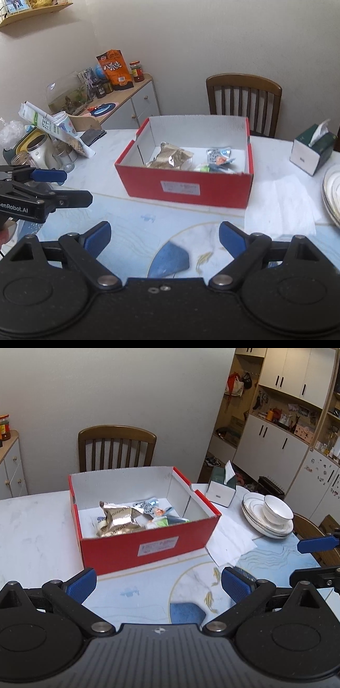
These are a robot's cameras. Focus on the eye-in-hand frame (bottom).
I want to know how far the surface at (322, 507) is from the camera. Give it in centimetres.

Around 161 centimetres.

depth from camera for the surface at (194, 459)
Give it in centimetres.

Roughly 145 centimetres from the viewpoint.

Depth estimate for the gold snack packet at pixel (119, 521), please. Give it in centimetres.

That's 37 centimetres.

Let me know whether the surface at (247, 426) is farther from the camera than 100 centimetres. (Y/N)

Y

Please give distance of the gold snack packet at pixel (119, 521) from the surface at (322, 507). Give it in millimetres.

Roughly 2134 millimetres.

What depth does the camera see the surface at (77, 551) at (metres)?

Maybe 0.38 metres.

